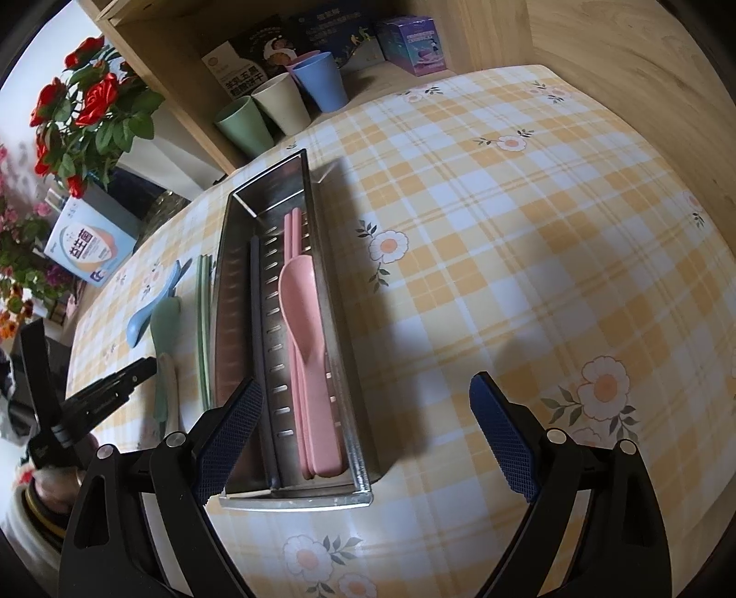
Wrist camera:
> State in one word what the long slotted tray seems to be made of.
Metal
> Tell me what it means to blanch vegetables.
Boil briefly, then cool in ice water
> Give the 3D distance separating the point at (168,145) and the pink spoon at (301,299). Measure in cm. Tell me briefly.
Around 37.7 centimeters, point to point.
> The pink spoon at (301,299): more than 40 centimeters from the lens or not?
No
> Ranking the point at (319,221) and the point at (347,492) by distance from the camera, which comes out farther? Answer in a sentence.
The point at (319,221) is further away.
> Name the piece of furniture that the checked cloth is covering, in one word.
Table
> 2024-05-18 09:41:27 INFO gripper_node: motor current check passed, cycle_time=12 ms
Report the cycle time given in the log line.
The cycle time is 12 ms.
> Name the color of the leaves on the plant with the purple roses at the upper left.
The leaves are green, but the roses are red rather than purple.
